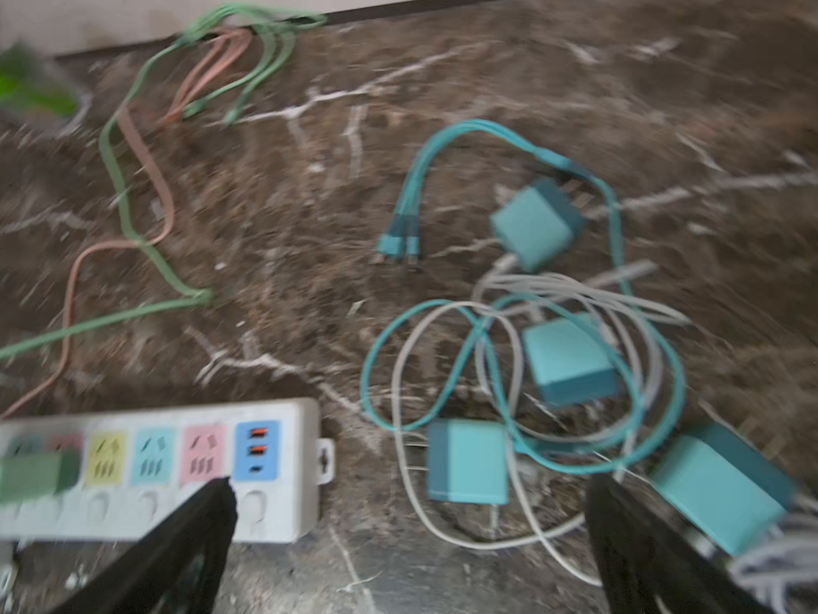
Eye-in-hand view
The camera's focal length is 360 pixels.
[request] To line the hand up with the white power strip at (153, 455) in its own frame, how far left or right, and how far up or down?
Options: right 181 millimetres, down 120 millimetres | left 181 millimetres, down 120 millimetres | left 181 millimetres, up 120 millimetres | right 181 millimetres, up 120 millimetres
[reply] left 181 millimetres, down 120 millimetres
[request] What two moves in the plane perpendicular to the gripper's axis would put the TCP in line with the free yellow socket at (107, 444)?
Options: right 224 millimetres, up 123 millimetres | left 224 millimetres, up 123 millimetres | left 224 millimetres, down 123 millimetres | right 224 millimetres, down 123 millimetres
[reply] left 224 millimetres, down 123 millimetres
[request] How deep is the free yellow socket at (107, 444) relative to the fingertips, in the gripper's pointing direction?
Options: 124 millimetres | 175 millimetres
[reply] 124 millimetres
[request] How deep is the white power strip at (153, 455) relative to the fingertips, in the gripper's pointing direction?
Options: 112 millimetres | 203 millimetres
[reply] 112 millimetres
